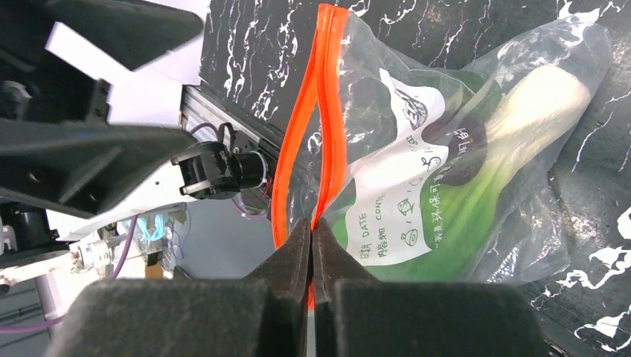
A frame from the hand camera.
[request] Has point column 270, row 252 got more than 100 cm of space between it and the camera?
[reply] no
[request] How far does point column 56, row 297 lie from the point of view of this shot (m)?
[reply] approximately 2.374 m
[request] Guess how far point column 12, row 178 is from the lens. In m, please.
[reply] approximately 0.151 m
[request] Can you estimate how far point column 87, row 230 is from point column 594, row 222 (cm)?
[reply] approximately 62.8 cm
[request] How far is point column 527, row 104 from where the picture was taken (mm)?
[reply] approximately 263 mm
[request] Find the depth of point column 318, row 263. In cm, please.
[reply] approximately 9.3 cm
